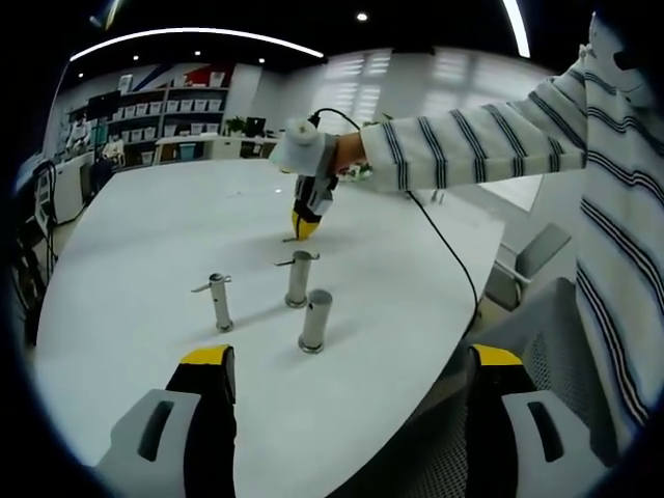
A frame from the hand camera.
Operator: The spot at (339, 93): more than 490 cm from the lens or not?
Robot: No
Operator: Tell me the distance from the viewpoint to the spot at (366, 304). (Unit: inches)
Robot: Approx. 11.0 in
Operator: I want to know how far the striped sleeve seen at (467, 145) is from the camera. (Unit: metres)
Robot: Approx. 0.220 m
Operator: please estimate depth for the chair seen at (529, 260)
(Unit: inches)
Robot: Approx. 39.7 in
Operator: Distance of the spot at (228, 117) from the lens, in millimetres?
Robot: Approx. 3796 mm
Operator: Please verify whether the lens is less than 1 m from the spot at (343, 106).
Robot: No
